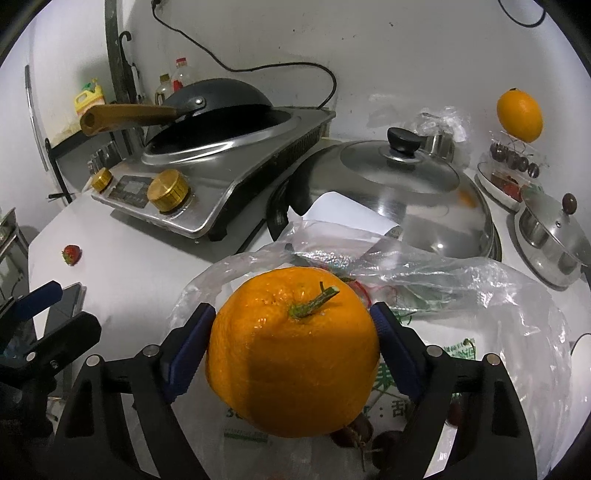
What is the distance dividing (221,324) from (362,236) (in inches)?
3.93

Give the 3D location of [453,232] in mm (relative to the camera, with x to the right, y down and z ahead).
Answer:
(157, -9, 183)

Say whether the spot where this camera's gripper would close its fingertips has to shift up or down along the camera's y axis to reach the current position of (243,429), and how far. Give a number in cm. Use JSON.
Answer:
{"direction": "down", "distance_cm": 9.0}

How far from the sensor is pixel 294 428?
0.234ft

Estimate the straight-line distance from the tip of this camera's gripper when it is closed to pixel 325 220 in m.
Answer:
0.060

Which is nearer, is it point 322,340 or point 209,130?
point 322,340

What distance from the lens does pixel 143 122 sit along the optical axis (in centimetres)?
21.0

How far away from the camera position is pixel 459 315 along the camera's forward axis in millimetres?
155

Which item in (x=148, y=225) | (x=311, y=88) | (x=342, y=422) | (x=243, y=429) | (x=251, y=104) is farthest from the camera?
(x=311, y=88)

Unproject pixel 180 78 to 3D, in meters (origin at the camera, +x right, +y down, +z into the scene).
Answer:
(-0.327, -0.475, 0.475)

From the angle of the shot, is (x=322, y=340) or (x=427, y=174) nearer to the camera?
(x=322, y=340)

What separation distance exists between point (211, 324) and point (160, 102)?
78.1 cm

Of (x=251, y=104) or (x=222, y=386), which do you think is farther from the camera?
(x=251, y=104)

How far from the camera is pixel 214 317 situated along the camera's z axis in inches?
4.14

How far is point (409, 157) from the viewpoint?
0.222 meters

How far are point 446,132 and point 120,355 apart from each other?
1.699ft

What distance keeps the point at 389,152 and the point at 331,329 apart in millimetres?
225

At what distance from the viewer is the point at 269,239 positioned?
25.2 cm

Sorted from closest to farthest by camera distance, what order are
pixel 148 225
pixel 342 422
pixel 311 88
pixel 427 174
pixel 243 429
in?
1. pixel 342 422
2. pixel 243 429
3. pixel 427 174
4. pixel 148 225
5. pixel 311 88

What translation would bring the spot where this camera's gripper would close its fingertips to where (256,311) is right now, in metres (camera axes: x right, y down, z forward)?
(-0.015, -0.009, -0.044)

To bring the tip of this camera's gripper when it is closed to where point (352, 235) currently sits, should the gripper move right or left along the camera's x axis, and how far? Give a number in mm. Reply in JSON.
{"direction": "right", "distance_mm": 38}

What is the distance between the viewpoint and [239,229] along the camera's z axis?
0.270m

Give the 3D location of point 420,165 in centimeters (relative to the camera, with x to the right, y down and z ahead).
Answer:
(14.9, -8.8, 22.4)

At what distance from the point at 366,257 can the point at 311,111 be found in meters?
0.376

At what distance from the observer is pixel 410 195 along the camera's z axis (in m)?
0.200

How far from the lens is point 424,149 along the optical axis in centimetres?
33.9

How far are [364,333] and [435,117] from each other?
38.7 centimetres
